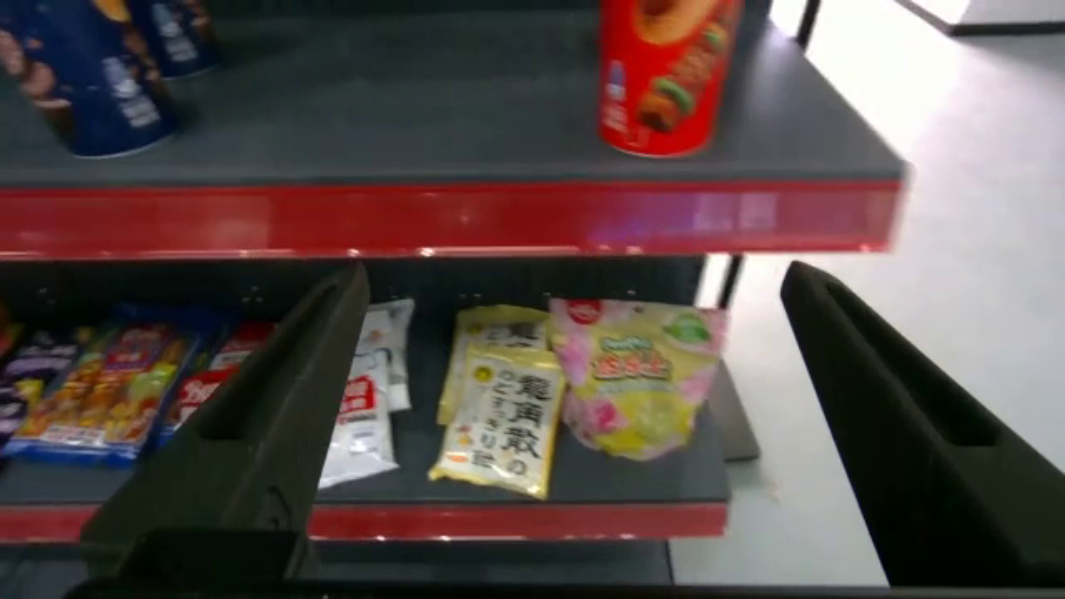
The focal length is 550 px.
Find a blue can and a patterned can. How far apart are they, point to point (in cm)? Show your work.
Blue can: at (79, 64), depth ≈ 28.7 cm
Patterned can: at (668, 35), depth ≈ 26.8 cm
Gap in the image plane ≈ 30.6 cm
Depth gap = 28.7 - 26.8 = 1.9 cm
Straight-line distance = √(gap in the image plane² + depth gap²) = √(30.6² + 1.9²) = 30.7 cm
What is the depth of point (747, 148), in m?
0.32
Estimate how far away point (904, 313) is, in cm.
158.2
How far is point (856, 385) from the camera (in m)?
0.10
